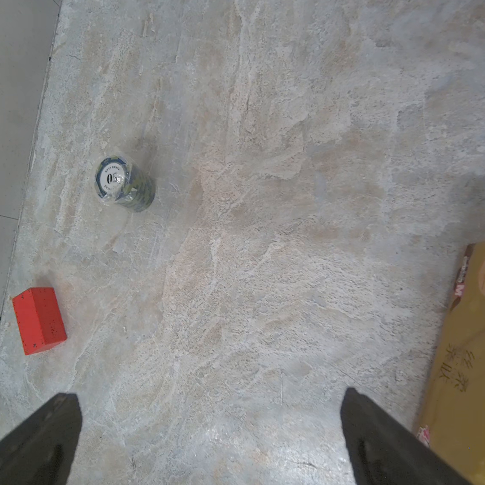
[request] Pushed sideways the long way to the frame's border, which border does the camouflage-patterned roll hit, left or right?
[reply] right
[request] A hand sweeping in sideways from the right side of the frame would come level with which one first, the red block seen at (39, 320) or the camouflage-patterned roll?
[reply] the camouflage-patterned roll
[request] If y grows downward from the top of the photo, does the red block seen at (39, 320) have a bigger y than the camouflage-patterned roll?
[reply] yes
[request] If the photo were flipped vertically, which side would the red block seen at (39, 320) be on, left or right?
[reply] left
